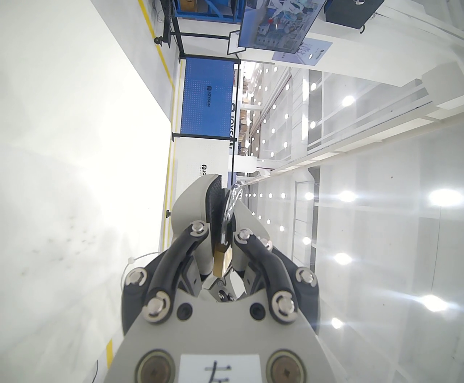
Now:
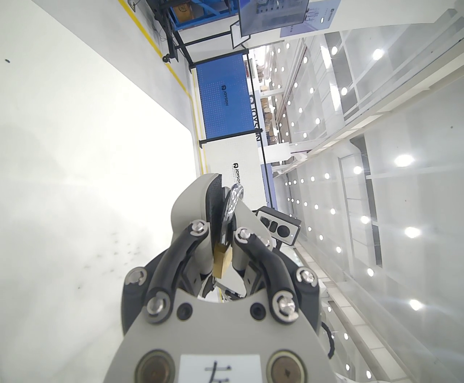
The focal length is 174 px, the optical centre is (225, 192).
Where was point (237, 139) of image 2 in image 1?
[210, 141]
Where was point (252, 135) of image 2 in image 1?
[225, 142]
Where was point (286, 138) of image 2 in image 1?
[255, 153]
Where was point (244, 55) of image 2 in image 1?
[236, 64]
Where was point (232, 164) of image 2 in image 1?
[201, 165]
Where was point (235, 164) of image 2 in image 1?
[204, 166]
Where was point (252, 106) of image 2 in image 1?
[232, 114]
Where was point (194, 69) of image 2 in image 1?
[184, 61]
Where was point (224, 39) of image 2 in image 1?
[220, 42]
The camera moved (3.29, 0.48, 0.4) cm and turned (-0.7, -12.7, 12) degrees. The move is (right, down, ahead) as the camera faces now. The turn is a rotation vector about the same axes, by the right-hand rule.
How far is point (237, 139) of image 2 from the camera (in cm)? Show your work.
Match in image 1: (210, 141)
Lens distortion: small
With the camera's turn undone = (210, 141) rotated by (0.7, 12.7, -12) degrees = (238, 139)
Parallax in x = 238 - 237 = 1 px, too small to triangulate
Depth ~ 328.6 cm
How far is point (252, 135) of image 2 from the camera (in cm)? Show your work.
Match in image 1: (225, 142)
Lens distortion: small
With the camera's turn undone = (225, 142) rotated by (0.7, 12.7, -12) degrees = (253, 136)
Parallax in x = 253 - 252 = 1 px, too small to triangulate
Depth ~ 323.9 cm
